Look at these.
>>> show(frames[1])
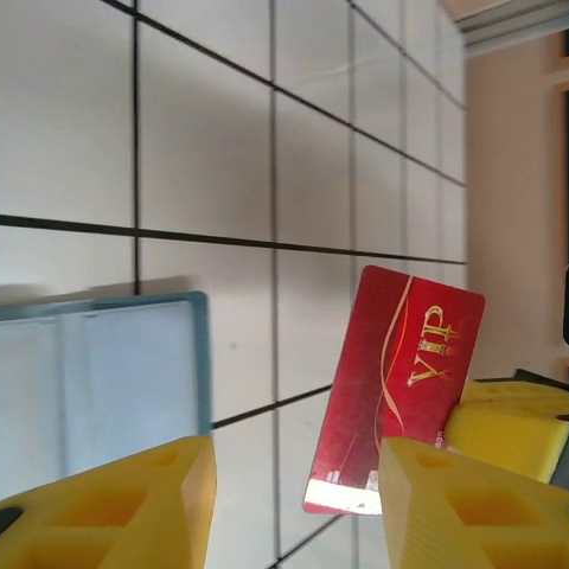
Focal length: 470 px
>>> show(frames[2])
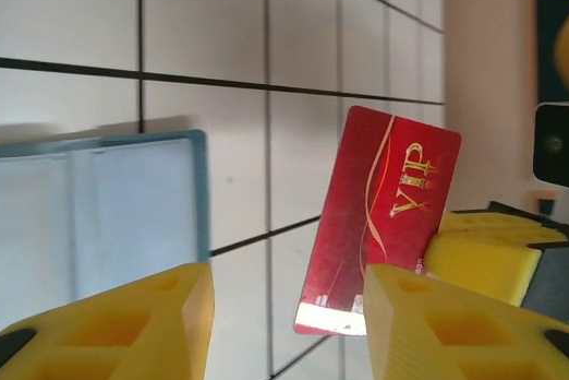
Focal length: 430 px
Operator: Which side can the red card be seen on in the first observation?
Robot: right
